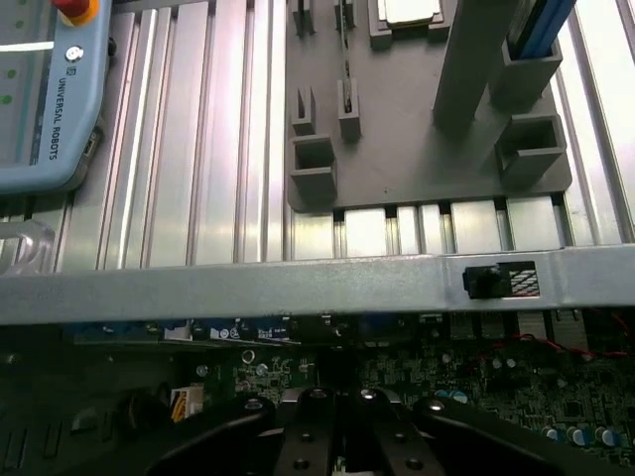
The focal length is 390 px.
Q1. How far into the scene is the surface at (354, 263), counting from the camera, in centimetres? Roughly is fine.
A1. 12 cm.

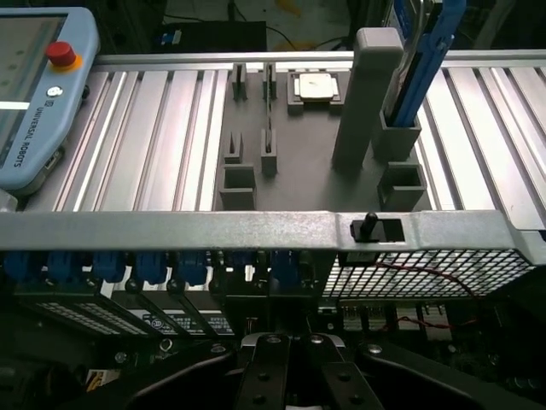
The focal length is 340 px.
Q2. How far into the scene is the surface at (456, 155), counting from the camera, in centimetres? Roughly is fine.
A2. 36 cm.

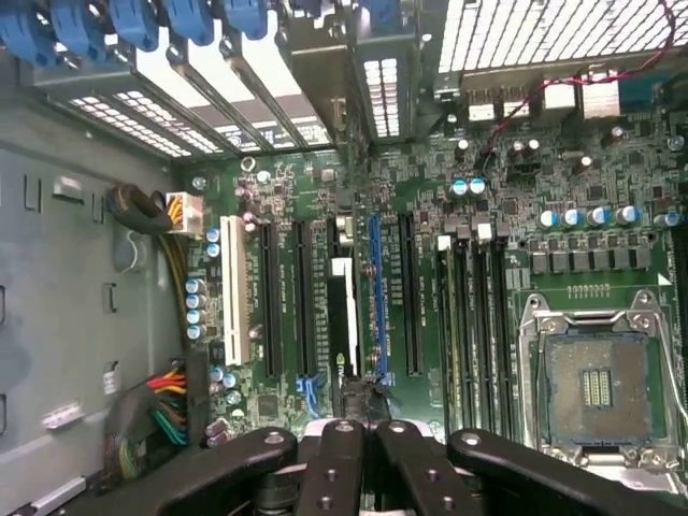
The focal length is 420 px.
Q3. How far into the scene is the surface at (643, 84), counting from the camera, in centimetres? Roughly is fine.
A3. 22 cm.

